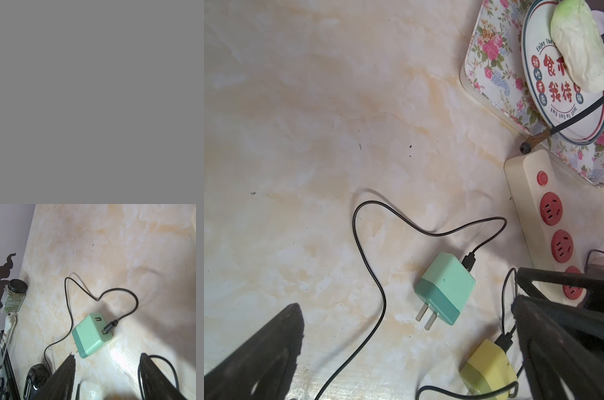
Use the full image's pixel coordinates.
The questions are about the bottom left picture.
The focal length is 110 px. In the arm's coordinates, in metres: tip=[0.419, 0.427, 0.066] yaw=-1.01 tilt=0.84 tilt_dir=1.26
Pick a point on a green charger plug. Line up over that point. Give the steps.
Green charger plug: at (92, 334)
Spot straight below the gripper: (131, 347)
Gap right in the picture ≈ -0.040 m
Gap up in the picture ≈ 0.013 m
Picture right, in the arm's axes = (cos(yaw), sin(yaw)) = (cos(-1.01), sin(-1.01)) = (0.532, -0.847)
Picture up, in the arm's axes = (-sin(yaw), cos(yaw)) = (0.847, 0.532)
Move = gap right × picture right + gap up × picture up = -0.040 × (0.532, -0.847) + 0.013 × (0.847, 0.532) = (-0.010, 0.041) m
Goal = tip + move = (0.419, 0.427) + (-0.010, 0.041) = (0.409, 0.468) m
Length of the move = √((-0.010)² + 0.041²) = 0.042 m
Lined up already (within 0.02 m)? 0.042 ≥ 0.02, so no
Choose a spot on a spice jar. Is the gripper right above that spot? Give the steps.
Spice jar: at (12, 299)
Spot straight below the gripper: (131, 347)
Gap right in the picture ≈ -0.357 m
Gap up in the picture ≈ 0.077 m
Picture right, in the arm's axes = (cos(yaw), sin(yaw)) = (cos(-1.01), sin(-1.01)) = (0.532, -0.847)
Picture up, in the arm's axes = (-sin(yaw), cos(yaw)) = (0.847, 0.532)
Move = gap right × picture right + gap up × picture up = -0.357 × (0.532, -0.847) + 0.077 × (0.847, 0.532) = (-0.125, 0.343) m
Goal = tip + move = (0.419, 0.427) + (-0.125, 0.343) = (0.294, 0.770) m
Length of the move = √((-0.125)² + 0.343²) = 0.365 m
Lined up (within 0.02 m)? 0.365 ≥ 0.02, so no
